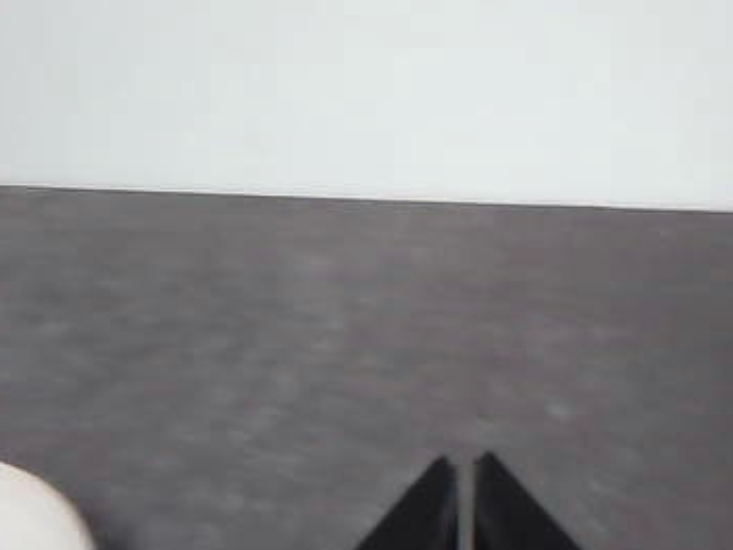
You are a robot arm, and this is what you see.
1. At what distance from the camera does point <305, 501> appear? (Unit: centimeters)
I'd estimate 45.3 centimeters.
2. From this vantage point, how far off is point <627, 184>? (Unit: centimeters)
70.9 centimeters, roughly.
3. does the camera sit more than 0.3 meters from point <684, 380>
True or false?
True.
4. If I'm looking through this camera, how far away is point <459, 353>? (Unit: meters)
About 0.557 meters from the camera.
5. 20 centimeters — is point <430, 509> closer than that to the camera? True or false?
True.
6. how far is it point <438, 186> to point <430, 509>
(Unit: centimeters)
Roughly 65.6 centimeters in a straight line.
